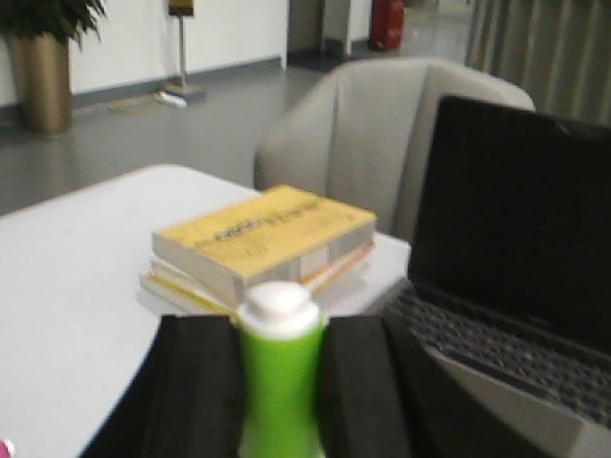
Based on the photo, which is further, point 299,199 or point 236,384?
point 299,199

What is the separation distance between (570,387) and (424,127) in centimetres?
60.4

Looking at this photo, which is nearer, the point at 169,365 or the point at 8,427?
the point at 169,365

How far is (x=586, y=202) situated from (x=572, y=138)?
6.1 cm

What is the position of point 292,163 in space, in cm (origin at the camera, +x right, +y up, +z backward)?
(-2.2, 11.3, -111.6)

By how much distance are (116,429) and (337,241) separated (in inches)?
23.96

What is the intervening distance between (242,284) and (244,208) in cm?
16.8

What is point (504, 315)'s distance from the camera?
26.92 inches

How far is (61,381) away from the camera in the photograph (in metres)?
0.555

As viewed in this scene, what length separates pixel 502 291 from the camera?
2.249ft

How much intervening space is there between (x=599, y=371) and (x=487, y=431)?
587 millimetres

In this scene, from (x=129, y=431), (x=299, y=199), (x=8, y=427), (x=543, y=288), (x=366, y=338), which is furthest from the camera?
(x=299, y=199)

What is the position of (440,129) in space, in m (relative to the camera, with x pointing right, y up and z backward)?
(0.142, 0.105, -0.686)

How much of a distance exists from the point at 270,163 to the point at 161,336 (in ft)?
3.309

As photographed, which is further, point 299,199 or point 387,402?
point 299,199

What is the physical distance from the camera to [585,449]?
20.47 inches

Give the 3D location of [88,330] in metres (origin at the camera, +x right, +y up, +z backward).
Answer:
(-0.209, -0.098, -0.623)

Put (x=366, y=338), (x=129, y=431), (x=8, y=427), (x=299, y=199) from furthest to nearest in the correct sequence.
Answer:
(x=299, y=199)
(x=8, y=427)
(x=366, y=338)
(x=129, y=431)

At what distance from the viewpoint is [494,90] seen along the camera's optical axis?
1048mm

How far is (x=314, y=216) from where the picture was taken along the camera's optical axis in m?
0.733

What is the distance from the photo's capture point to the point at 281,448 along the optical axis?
0.113 m

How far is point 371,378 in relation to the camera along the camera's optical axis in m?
0.100

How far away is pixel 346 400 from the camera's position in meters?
0.095
